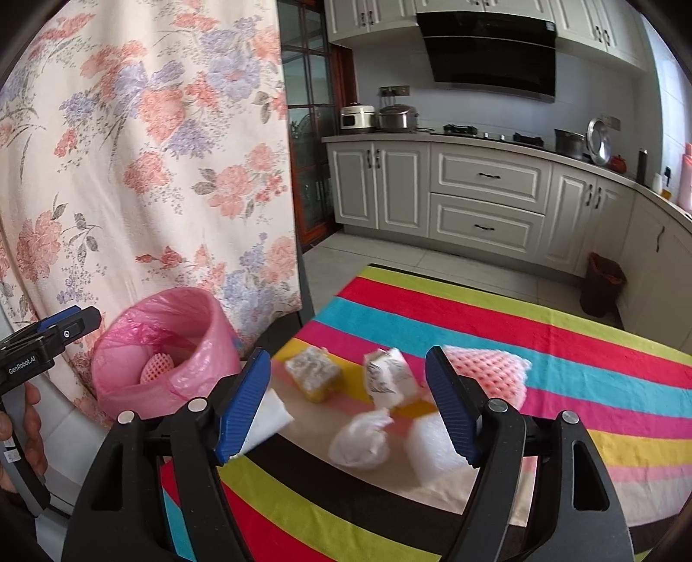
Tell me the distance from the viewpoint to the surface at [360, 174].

1.747 m.

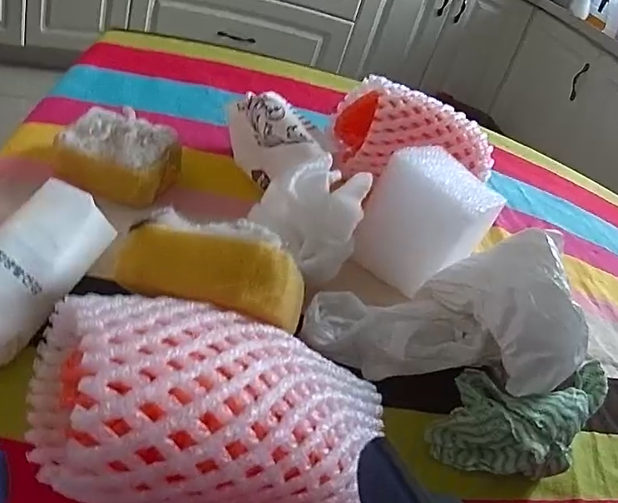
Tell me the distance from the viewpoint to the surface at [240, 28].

1.618 m.

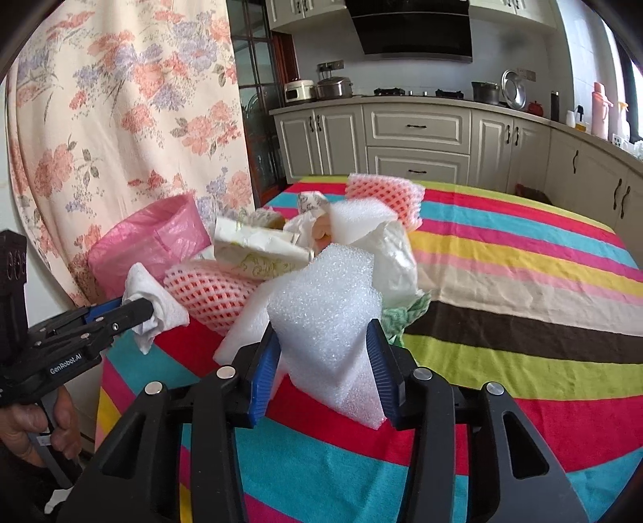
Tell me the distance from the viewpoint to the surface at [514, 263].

0.247 m.

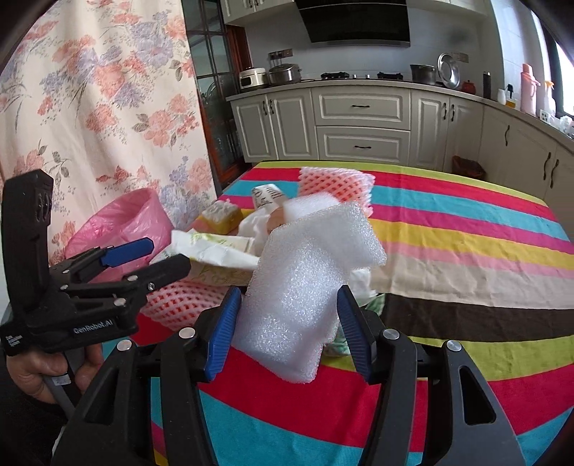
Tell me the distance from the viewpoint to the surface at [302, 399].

0.148 m.

